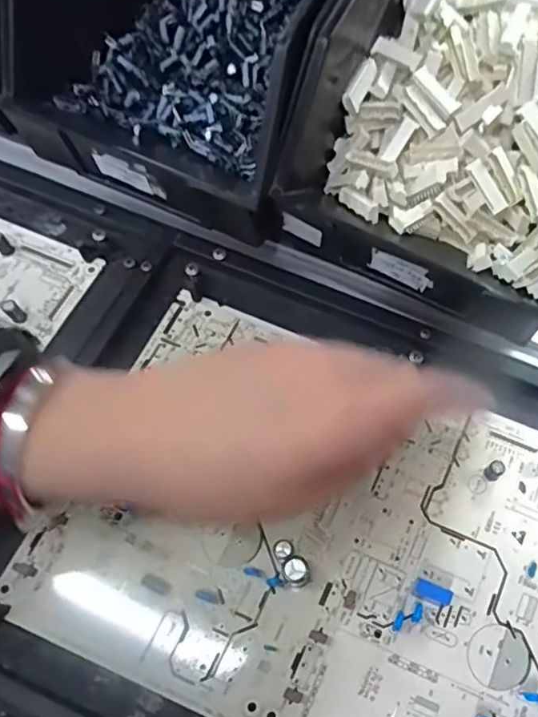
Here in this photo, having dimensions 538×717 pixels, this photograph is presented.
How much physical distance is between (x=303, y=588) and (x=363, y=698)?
5.8cm

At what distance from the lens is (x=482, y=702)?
22.8 centimetres

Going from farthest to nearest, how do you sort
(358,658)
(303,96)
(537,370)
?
(537,370), (303,96), (358,658)

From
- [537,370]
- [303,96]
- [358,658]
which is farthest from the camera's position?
[537,370]

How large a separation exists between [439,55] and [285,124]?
9.9cm

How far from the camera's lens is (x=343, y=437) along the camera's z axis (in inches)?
7.36

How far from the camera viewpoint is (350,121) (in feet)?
1.05

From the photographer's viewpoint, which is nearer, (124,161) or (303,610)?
(303,610)

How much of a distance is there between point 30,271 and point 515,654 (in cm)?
34.6

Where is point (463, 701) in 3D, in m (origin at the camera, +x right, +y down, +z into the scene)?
(0.091, 0.161, 0.229)

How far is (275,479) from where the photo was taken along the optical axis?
7.44 inches

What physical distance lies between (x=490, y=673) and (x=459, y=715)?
25mm

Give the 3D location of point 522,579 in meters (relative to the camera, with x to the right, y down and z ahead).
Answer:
(0.128, 0.111, 0.252)

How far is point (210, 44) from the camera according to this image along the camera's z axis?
38.4 centimetres

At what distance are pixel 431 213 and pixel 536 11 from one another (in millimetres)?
107

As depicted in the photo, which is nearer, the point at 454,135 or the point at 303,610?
the point at 303,610

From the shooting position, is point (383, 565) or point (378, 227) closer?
point (383, 565)

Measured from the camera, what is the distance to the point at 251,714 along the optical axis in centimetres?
23.8

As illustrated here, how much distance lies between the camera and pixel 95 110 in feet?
1.16

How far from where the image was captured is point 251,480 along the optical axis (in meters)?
0.19

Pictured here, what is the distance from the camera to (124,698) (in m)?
0.25

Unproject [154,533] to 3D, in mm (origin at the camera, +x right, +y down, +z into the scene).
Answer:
(-57, 92, 284)

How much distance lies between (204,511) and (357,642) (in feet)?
0.39
